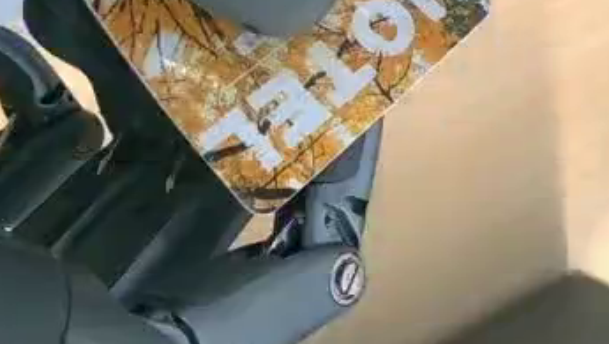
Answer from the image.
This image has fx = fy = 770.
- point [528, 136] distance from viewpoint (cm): 41.3
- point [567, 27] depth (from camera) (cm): 38.5
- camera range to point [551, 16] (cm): 37.5
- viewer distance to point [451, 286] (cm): 44.5
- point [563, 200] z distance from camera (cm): 45.7
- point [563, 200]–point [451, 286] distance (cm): 8.7
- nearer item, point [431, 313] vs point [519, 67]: point [519, 67]
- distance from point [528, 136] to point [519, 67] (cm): 4.7
